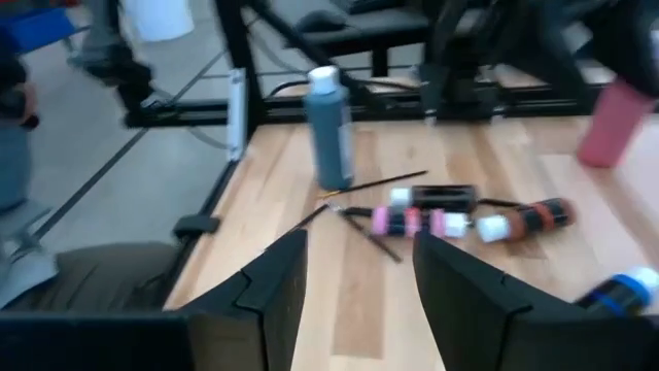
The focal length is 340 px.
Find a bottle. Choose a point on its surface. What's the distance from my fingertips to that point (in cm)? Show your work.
Where the fingertips would meet: at (361, 243), depth ≈ 10.9 cm
Bottle: at (325, 98), depth ≈ 37.9 cm
Ahead = object depth - fingertip depth = 37.9 - 10.9 = 27.0 cm
Right of the fingertips ≈ -1.4 cm
Down from the fingertips ≈ -11.8 cm
Straight-line distance = sqrt(ahead^2 + right^2 + down^2) = sqrt(27.0^2 + (-1.4)^2 + (-11.8)^2) = 29.5 cm
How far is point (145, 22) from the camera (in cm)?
365.0
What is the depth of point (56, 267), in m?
0.64
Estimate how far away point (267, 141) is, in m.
0.58
